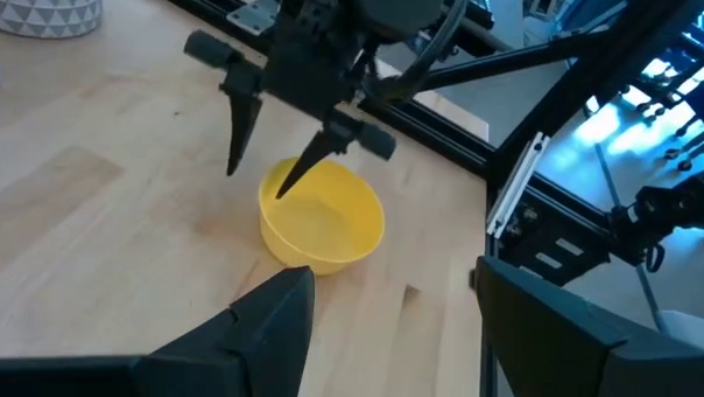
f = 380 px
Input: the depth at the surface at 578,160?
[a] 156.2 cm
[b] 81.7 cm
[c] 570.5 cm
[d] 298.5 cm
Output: d
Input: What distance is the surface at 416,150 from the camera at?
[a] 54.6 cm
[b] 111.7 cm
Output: a
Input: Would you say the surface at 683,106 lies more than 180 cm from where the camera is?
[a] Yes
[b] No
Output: a
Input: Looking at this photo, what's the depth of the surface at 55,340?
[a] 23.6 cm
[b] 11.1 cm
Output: a
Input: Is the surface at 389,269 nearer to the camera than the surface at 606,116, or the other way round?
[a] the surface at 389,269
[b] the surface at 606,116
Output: a
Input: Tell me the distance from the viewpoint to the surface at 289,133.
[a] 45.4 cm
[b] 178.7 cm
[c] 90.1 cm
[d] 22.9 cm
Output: a
